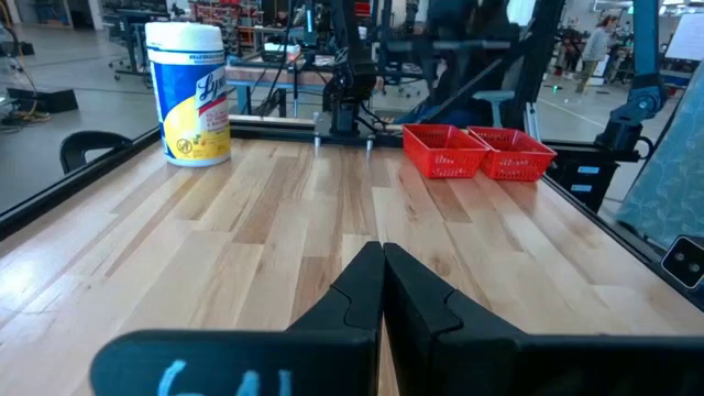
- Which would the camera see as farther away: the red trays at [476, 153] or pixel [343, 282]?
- The red trays at [476, 153].
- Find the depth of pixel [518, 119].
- 73 cm.
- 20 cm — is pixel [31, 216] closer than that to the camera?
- Nope.
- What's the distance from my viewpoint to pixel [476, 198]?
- 55 cm.
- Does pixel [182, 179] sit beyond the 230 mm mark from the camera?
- Yep.
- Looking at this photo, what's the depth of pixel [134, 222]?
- 42 cm.
